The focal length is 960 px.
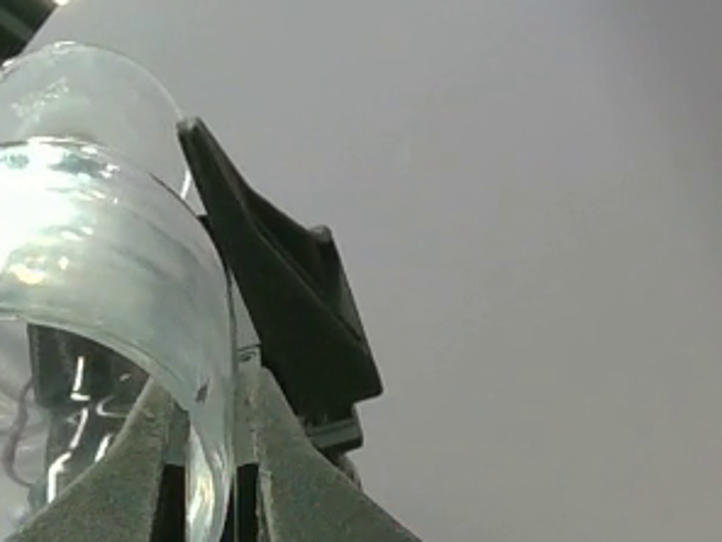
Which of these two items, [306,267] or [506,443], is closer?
[306,267]

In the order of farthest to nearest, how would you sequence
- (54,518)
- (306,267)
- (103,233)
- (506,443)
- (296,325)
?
1. (506,443)
2. (306,267)
3. (296,325)
4. (103,233)
5. (54,518)

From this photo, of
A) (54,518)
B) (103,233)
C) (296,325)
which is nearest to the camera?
(54,518)

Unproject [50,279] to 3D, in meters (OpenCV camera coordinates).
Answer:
(-0.050, 0.001, 0.150)

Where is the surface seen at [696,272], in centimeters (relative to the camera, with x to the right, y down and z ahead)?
(27.6, 0.1, 84.4)

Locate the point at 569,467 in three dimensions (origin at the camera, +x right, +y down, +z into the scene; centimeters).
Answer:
(17.5, 16.8, 85.1)

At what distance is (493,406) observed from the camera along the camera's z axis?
0.86 m

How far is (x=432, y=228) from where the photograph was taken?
860 mm

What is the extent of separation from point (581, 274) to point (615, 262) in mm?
29

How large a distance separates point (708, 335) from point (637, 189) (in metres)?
0.14

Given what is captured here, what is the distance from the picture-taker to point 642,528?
2.777 ft

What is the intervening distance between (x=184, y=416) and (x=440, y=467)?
765 millimetres

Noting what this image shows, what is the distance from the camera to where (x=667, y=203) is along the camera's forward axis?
0.84 metres

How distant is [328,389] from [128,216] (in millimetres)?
85

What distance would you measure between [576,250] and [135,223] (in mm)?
717

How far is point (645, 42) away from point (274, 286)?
692mm

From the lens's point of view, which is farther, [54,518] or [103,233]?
[103,233]

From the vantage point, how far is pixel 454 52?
855 mm

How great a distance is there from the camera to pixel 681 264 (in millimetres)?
844

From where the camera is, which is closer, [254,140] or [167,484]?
[167,484]

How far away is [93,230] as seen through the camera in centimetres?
16.2

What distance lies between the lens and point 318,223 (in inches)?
34.17

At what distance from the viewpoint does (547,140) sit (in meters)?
0.85
